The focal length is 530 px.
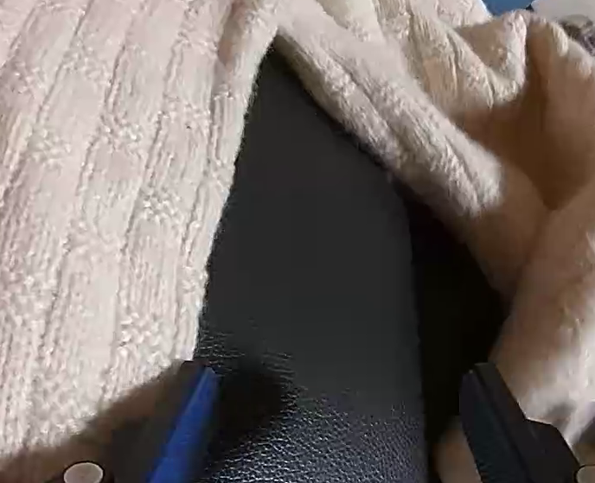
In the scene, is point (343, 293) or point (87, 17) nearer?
point (87, 17)

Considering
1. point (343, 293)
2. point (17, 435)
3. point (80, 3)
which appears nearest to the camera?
point (17, 435)

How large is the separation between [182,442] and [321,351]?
7.8cm

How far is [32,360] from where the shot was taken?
0.344ft

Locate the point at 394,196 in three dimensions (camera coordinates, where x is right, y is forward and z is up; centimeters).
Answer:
(4.2, 22.9, 2.0)

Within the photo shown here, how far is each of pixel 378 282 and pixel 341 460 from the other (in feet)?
0.23

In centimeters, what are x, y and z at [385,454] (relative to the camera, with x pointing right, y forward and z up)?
(2.9, 16.8, -7.3)

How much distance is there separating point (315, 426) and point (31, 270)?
9.3cm

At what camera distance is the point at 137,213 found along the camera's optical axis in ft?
0.46

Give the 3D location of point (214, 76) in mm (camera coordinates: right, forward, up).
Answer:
(-28, 169, 54)

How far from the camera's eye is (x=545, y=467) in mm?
77

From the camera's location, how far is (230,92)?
16.8 cm

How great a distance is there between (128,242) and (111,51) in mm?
61

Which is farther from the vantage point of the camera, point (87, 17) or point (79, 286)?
point (87, 17)

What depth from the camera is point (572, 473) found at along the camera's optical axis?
0.243 ft

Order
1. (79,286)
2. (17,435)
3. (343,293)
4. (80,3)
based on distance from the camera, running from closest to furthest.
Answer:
(17,435), (79,286), (80,3), (343,293)

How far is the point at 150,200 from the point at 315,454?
0.09 meters

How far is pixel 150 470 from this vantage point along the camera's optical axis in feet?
0.27

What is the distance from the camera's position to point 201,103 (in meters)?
0.16

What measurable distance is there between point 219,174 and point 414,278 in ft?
0.32

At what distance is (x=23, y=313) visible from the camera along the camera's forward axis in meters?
0.11

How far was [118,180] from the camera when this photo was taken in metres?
0.14
